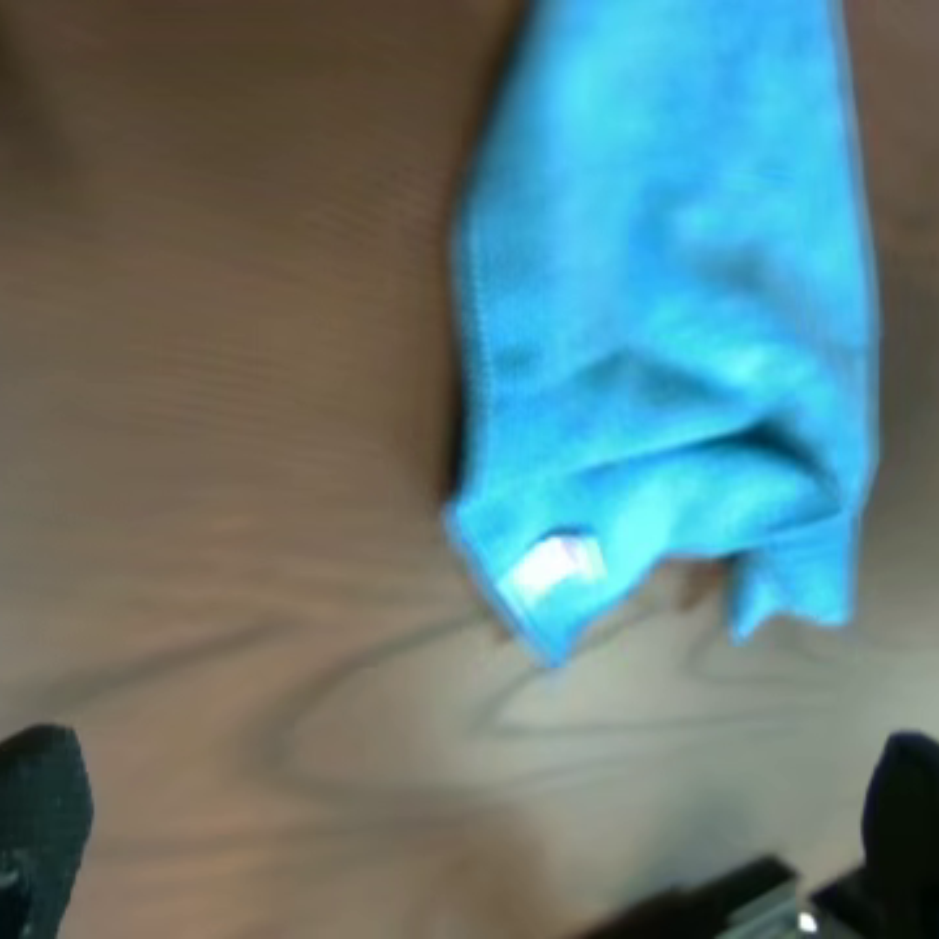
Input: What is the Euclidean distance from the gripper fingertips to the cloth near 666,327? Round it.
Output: Around 0.23 m, I'd say.
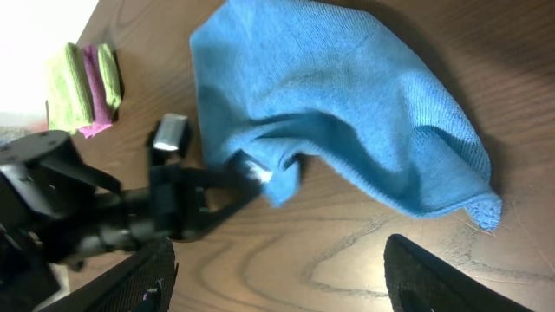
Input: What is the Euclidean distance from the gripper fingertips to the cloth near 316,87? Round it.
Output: Around 0.17 m, I'd say.
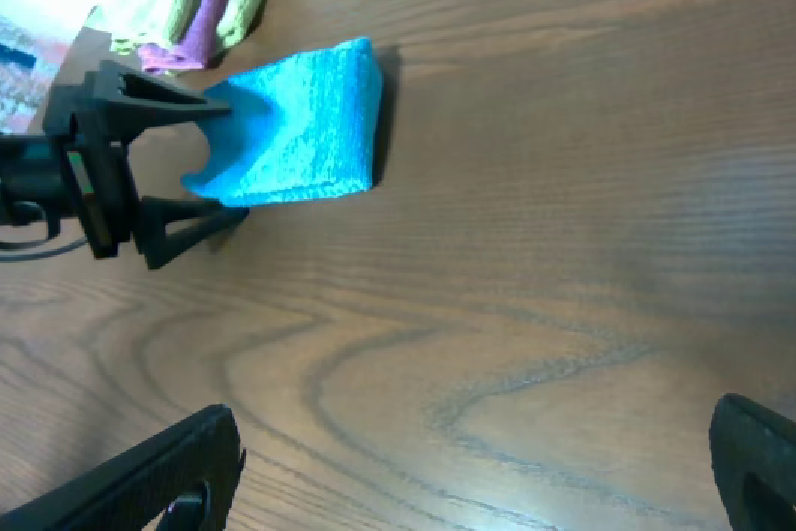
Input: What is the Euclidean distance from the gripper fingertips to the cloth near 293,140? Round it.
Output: Around 0.29 m, I'd say.
